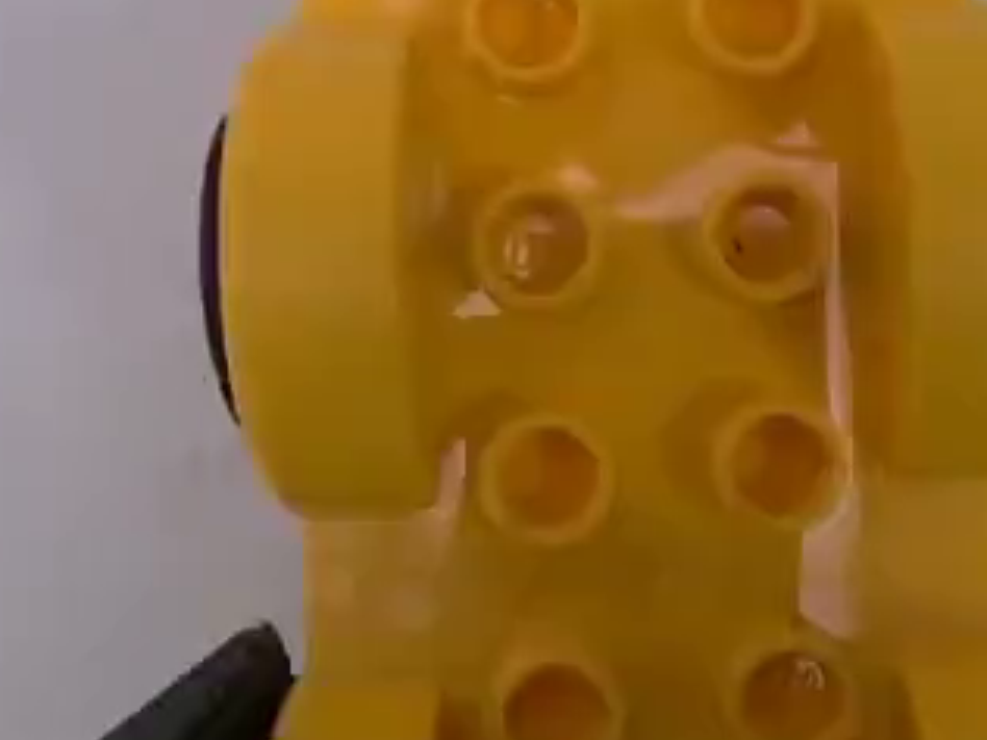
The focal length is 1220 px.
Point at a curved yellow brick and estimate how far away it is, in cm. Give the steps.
Location: (317, 313)
Edges: (306, 25), (335, 518)
Size in the image = sqrt((335 - 306)^2 + (518 - 25)^2) = 494 px
Real size ≈ 3.0 cm
Depth = focal length * real size / size in the image = 1220 * 3.0 / 494 = 7.4 cm
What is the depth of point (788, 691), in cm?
7.7
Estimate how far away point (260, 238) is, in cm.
6.7
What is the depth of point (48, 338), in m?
0.134
